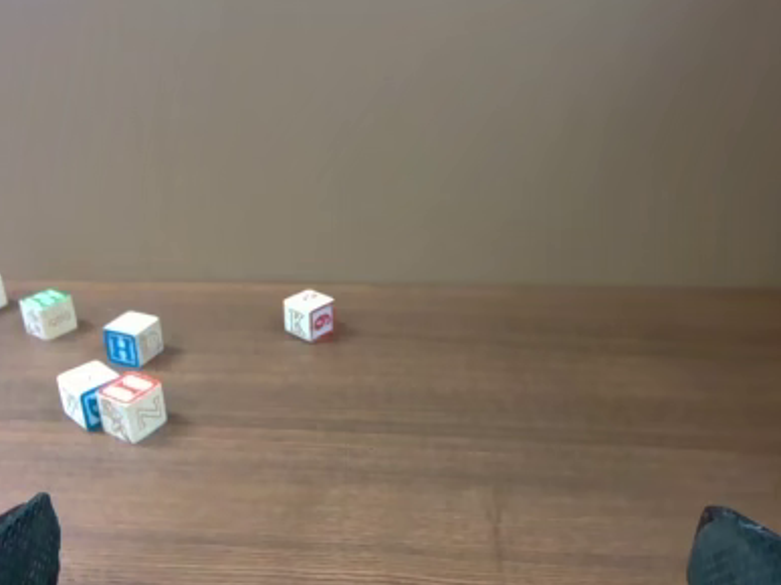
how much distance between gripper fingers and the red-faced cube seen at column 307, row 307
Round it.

Around 17 inches, I'd say.

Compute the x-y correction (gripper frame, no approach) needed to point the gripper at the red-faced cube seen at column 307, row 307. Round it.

Move 2 inches left and 6 inches down.

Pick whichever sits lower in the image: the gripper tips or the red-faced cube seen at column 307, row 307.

The gripper tips are lower in the image.

